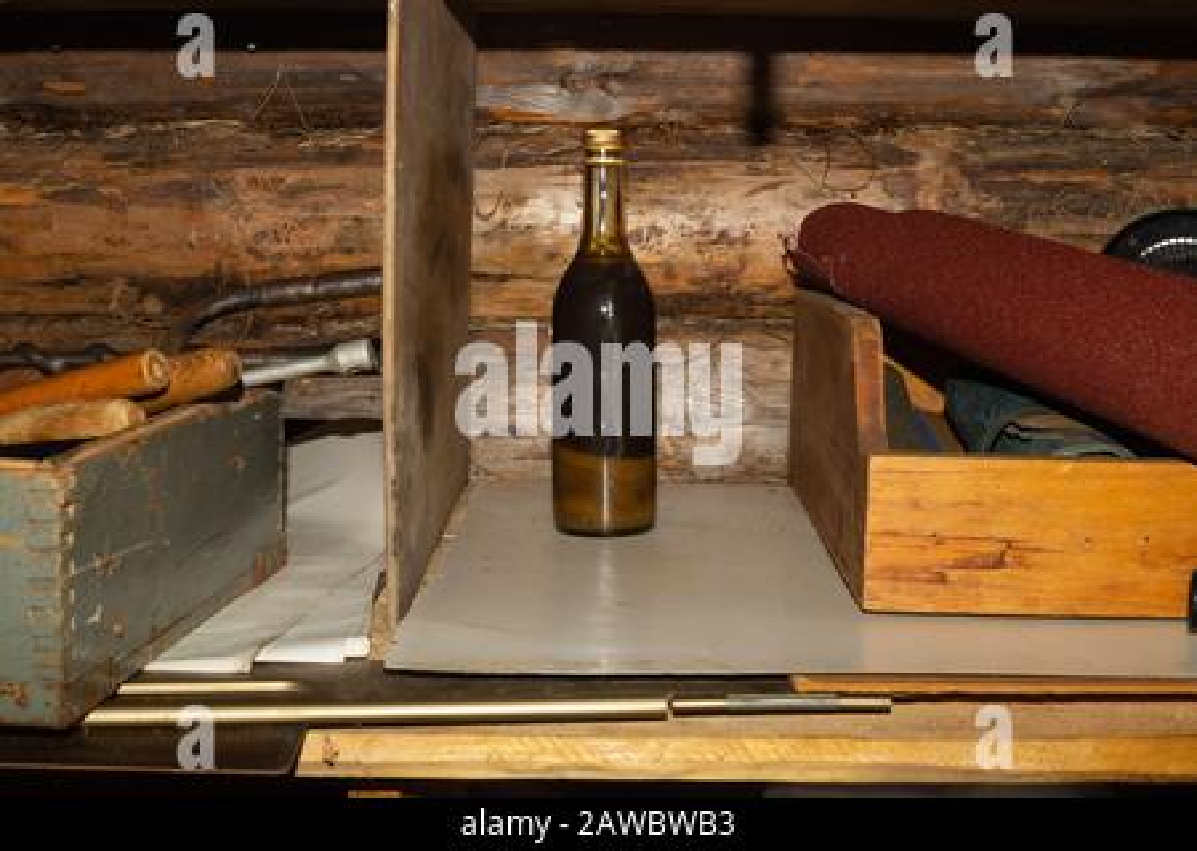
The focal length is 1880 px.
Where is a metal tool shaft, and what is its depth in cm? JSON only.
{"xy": [517, 711], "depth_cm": 113.5}
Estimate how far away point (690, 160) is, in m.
1.605
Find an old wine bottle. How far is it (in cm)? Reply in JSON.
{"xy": [602, 365], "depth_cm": 147.3}
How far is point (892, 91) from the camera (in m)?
1.605
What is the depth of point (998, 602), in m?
1.248
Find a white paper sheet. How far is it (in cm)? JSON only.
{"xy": [309, 570], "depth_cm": 141.8}
